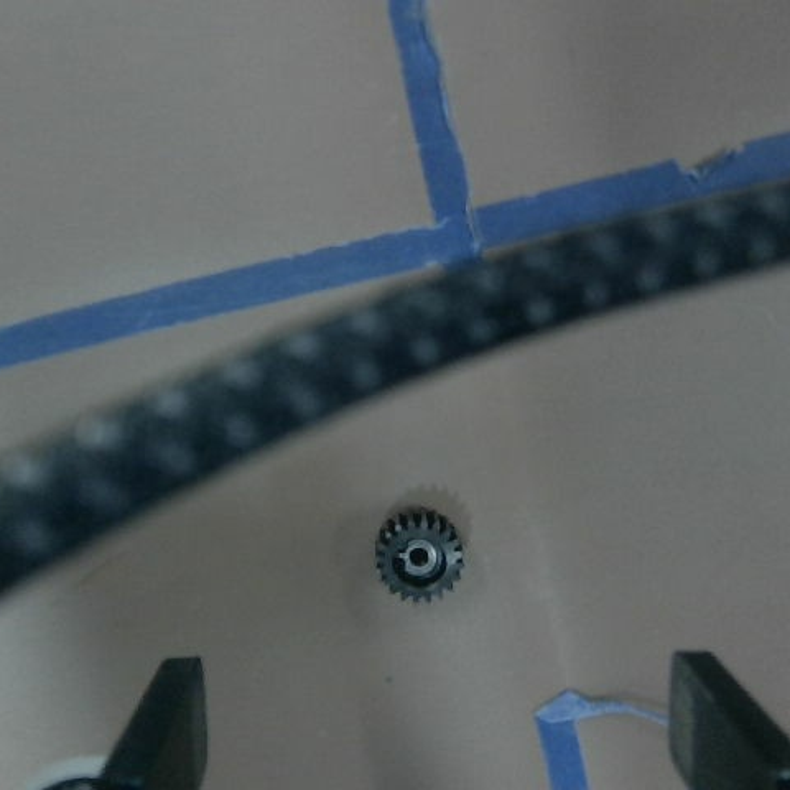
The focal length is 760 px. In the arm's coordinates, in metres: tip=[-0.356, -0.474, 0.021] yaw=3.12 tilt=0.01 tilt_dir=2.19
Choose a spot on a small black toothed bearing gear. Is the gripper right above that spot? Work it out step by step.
Small black toothed bearing gear: pixel (418, 542)
Going straight down, the gripper lands at: (421, 601)
Gap right in the picture ≈ 0.000 m
Gap up in the picture ≈ 0.018 m
Picture right, in the arm's axes = (cos(yaw), sin(yaw)) = (cos(3.12), sin(3.12)) = (-1.000, 0.022)
Picture up, in the arm's axes = (-sin(yaw), cos(yaw)) = (-0.022, -1.000)
Move = gap right × picture right + gap up × picture up = 0.000 × (-1.000, 0.022) + 0.018 × (-0.022, -1.000) = (0.000, -0.018) m
Target = tip + move = (-0.356, -0.474) + (0.000, -0.018) = (-0.356, -0.492) m
Length of the move = √(0.000² + (-0.018)²) = 0.018 m
Lined up (within 0.02 m)? 0.018 < 0.02, so yes
